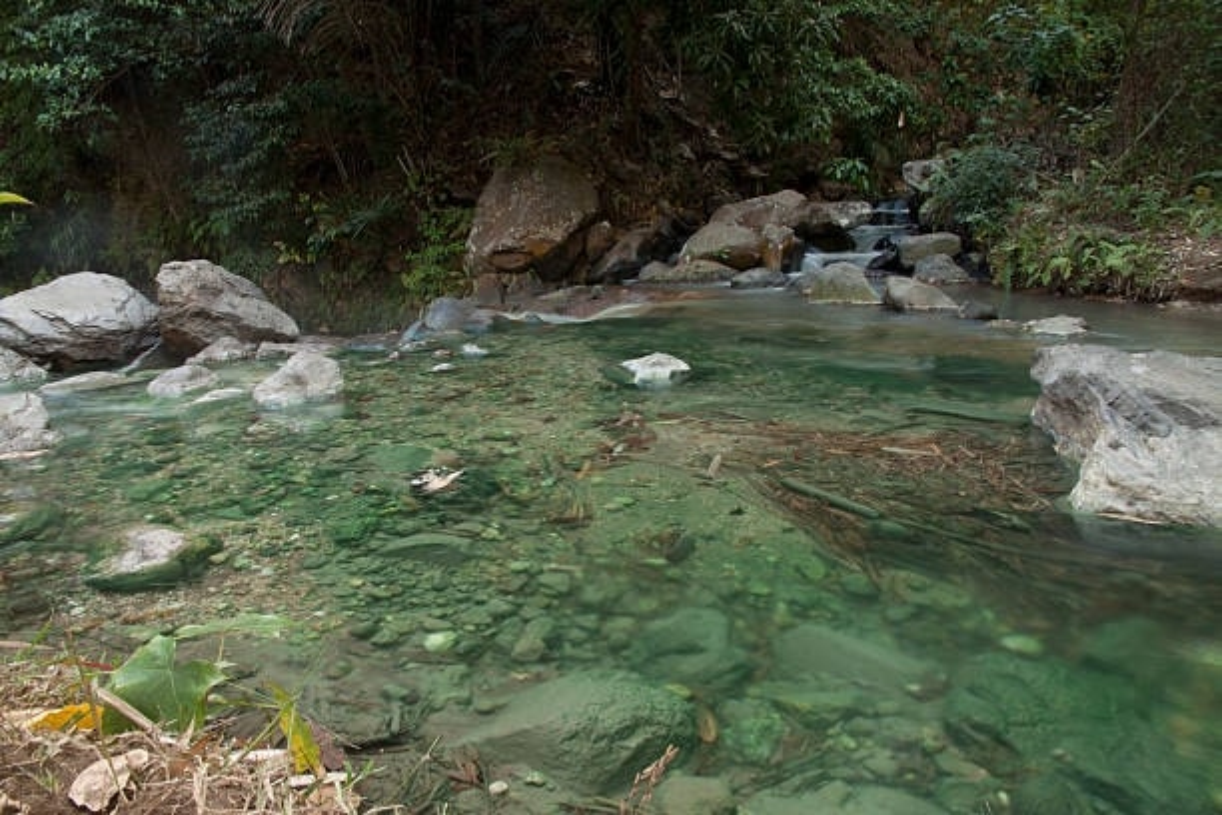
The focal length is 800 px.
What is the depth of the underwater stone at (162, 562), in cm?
228.1
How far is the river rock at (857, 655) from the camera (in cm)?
178.2
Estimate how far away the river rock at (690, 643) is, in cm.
183.5
